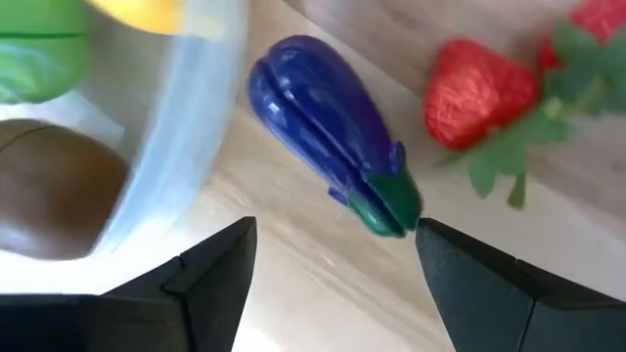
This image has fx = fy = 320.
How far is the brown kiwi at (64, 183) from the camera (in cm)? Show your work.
Actual span: about 5.0 cm
Edges: (64, 127), (64, 259)
Span in pixels = 259 - 127 = 132 px
Depth = focal length * actual span / span in pixels = 320 * 5.0 / 132 = 12.1 cm
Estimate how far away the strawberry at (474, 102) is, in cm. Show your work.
Actual span: about 2.8 cm
Edges: (451, 148), (499, 56)
Span in pixels = sqrt((499 - 451)^2 + (148 - 56)^2) = 104 px
Depth = focal length * actual span / span in pixels = 320 * 2.8 / 104 = 8.6 cm
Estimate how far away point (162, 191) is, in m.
0.147
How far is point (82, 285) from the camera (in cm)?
17.7
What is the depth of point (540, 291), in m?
0.061
